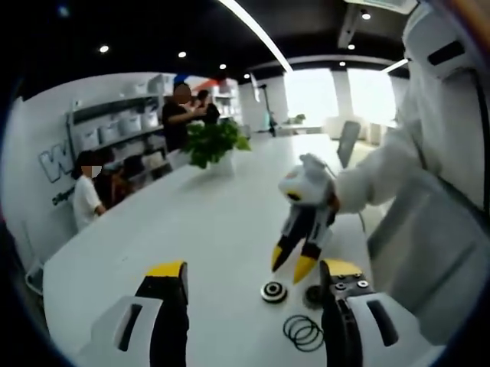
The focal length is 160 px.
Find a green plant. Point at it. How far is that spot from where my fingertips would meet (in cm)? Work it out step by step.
Where the fingertips would meet: pixel (254, 263), depth: about 11.6 cm
Green plant: pixel (210, 141), depth: about 72.6 cm
Forward = object depth - fingertip depth = 72.6 - 11.6 = 61.0 cm
Right of the fingertips: about -18.9 cm
Down from the fingertips: about -27.1 cm
Total distance = sqrt(forward^2 + right^2 + down^2) = sqrt(61.0^2 + (-18.9)^2 + (-27.1)^2) = 69.4 cm
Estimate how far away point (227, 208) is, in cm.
52.8
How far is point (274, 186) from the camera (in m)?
0.627
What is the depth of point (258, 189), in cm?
62.3
